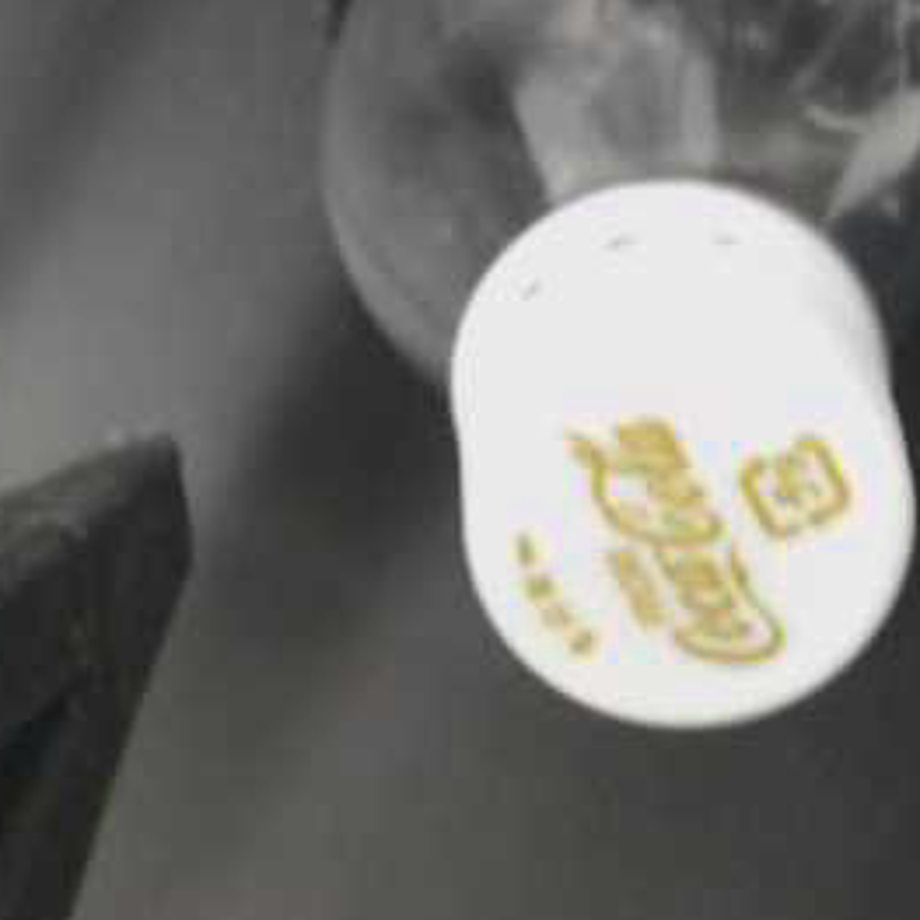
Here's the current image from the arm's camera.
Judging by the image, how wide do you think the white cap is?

About 2.8 centimetres across.

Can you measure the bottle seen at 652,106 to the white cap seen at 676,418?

6.0 centimetres or so.

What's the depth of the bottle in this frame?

19.7 centimetres, roughly.

